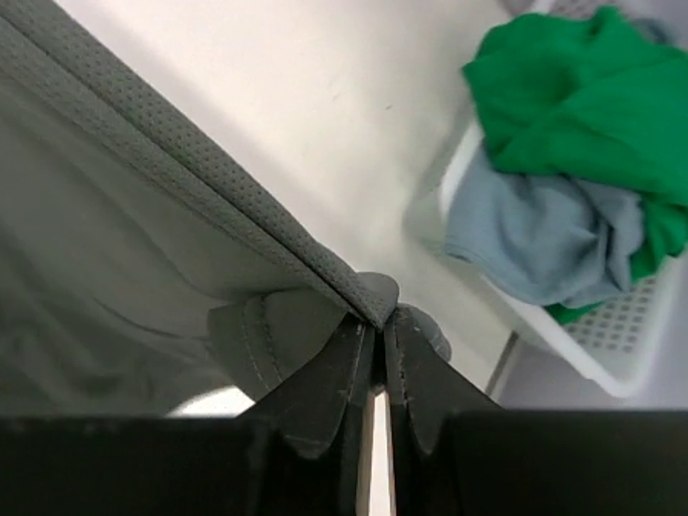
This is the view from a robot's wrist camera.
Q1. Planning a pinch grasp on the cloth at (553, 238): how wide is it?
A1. 0.085 m

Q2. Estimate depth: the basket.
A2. 0.536 m

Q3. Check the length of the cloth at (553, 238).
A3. 0.119 m

